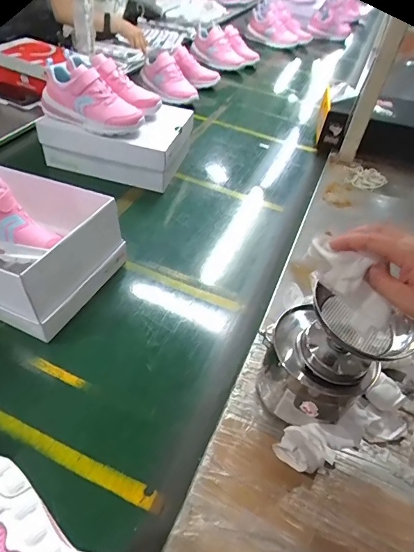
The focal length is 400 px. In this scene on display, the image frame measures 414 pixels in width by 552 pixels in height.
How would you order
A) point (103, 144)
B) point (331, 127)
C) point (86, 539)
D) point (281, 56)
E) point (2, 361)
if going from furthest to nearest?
point (281, 56), point (331, 127), point (103, 144), point (2, 361), point (86, 539)

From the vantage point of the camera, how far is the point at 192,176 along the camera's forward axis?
1057 mm

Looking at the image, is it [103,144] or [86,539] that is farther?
[103,144]

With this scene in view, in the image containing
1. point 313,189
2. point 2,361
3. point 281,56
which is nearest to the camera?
point 2,361

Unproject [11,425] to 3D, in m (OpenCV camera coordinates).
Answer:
(-0.266, 0.204, 0.539)

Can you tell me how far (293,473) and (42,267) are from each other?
454 mm

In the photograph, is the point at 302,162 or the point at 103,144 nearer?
the point at 103,144

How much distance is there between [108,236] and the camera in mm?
710

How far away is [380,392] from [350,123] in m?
0.891

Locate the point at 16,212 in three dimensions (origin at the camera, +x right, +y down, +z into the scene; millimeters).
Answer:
(-304, -101, 631)

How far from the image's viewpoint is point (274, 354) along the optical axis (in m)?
0.521

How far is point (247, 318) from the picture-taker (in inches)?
27.99

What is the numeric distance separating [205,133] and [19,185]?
2.412 ft

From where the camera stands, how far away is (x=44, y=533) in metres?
0.273

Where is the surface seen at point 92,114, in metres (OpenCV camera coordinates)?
(-0.258, -0.365, 0.895)

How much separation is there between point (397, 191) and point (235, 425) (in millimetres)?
1087

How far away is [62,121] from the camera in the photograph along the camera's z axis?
0.933 meters

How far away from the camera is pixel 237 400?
57.3cm

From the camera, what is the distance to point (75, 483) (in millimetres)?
497

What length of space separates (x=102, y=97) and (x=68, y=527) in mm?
823

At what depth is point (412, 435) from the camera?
1.886ft

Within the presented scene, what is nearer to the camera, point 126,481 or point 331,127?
point 126,481

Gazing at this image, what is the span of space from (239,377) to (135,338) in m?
0.191
